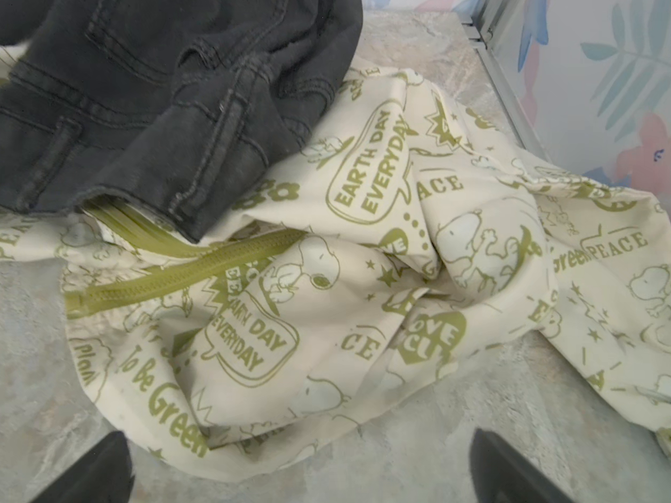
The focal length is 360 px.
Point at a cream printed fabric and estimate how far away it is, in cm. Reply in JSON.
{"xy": [412, 243], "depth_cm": 19.0}
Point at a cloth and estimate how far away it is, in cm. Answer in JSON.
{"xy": [177, 76], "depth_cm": 20.2}
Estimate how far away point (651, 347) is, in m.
0.248
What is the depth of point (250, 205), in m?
0.183
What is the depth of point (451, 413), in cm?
22.8
